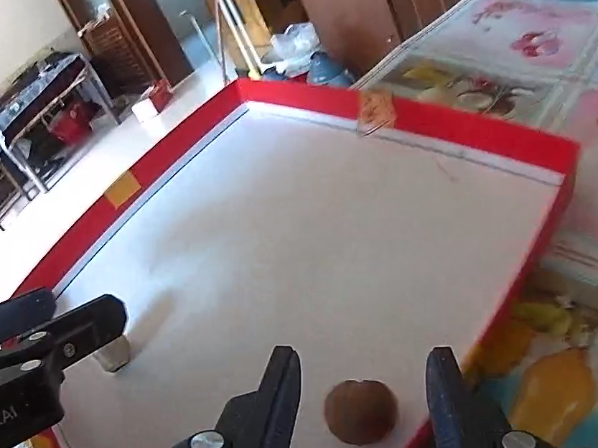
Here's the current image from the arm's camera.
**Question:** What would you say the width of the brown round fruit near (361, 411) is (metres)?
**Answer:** Approx. 0.025 metres

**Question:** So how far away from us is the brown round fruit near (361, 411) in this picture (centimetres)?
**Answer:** Approx. 13.7 centimetres

